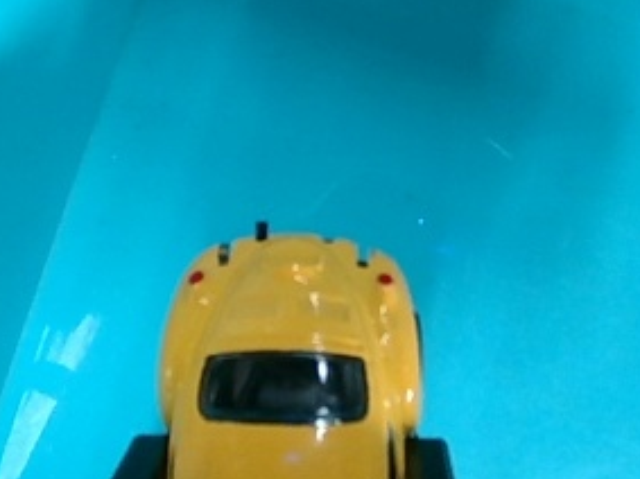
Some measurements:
Say which is nearer to the lens: the yellow beetle car at pixel (283, 473) or the spot at pixel (66, 290).
(A) the spot at pixel (66, 290)
(B) the yellow beetle car at pixel (283, 473)
B
Estimate how far from the lens the spot at pixel (313, 462) is.
(A) 257 mm
(B) 143 mm
B
So which is further, the spot at pixel (191, 360) or the spot at pixel (516, 161)?
(A) the spot at pixel (516, 161)
(B) the spot at pixel (191, 360)
A
